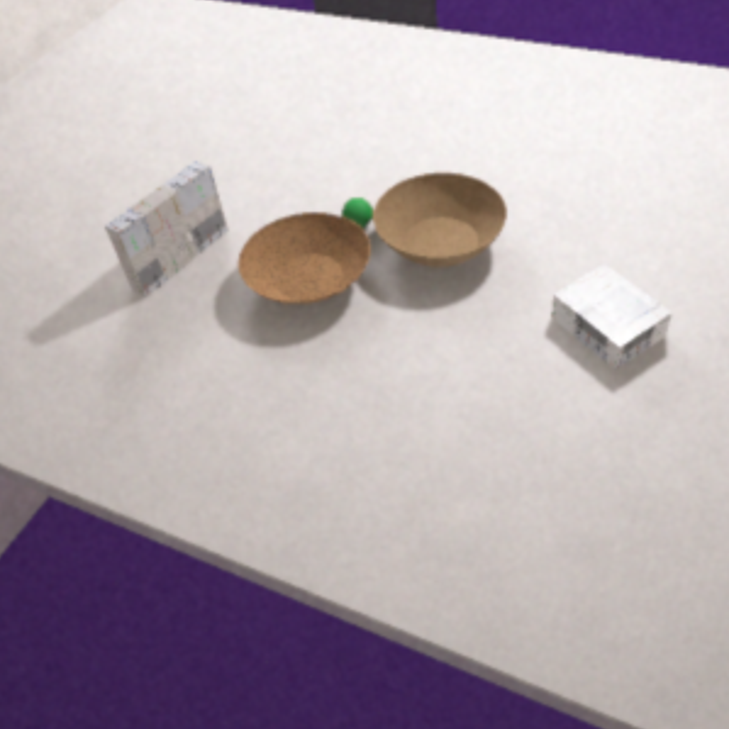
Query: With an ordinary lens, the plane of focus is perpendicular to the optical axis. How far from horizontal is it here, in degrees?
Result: 41°
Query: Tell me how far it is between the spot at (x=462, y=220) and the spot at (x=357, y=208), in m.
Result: 0.140m
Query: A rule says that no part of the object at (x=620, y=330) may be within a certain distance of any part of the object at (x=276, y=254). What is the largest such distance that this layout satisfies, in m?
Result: 0.221m
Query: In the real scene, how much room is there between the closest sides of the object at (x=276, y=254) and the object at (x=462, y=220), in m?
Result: 0.013m
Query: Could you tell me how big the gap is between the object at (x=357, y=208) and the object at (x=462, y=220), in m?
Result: 0.021m
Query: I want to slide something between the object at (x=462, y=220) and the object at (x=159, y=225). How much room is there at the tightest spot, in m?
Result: 0.207m
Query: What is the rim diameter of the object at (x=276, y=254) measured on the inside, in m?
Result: 0.161m
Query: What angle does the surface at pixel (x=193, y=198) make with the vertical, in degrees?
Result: 1°
